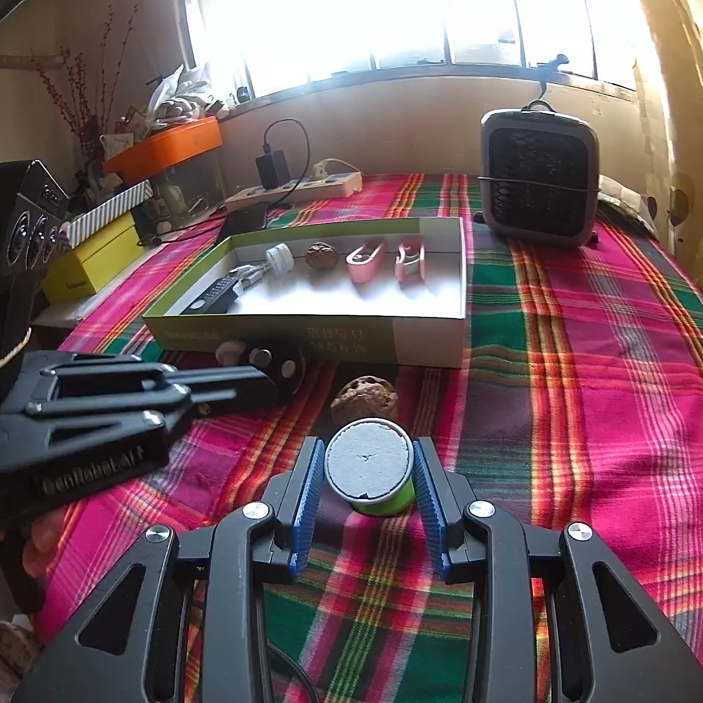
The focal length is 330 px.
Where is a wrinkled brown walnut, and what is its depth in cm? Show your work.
Location: (367, 396)
Endpoints: (332, 401), (397, 396)
Apparent size = √((397 − 332)² + (401 − 396)²) = 65 px
Actual size ≈ 3.1 cm
Distance from the camera = focal length × actual size ÷ apparent size = 330 × 3.1 ÷ 65 = 15.7 cm
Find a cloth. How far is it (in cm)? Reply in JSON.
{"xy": [602, 399], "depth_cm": 15.0}
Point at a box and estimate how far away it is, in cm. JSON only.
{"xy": [380, 320], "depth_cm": 17.3}
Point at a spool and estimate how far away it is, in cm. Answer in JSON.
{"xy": [367, 457], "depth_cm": 11.7}
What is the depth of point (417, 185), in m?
0.48
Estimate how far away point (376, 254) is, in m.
0.26
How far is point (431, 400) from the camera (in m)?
0.17
